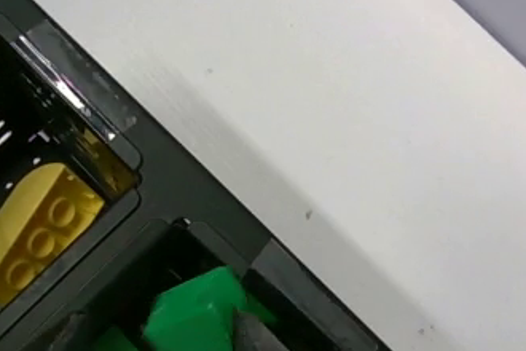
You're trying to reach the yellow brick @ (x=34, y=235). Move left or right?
Looks like left.
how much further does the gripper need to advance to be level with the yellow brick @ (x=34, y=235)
Still 9.1 centimeters.
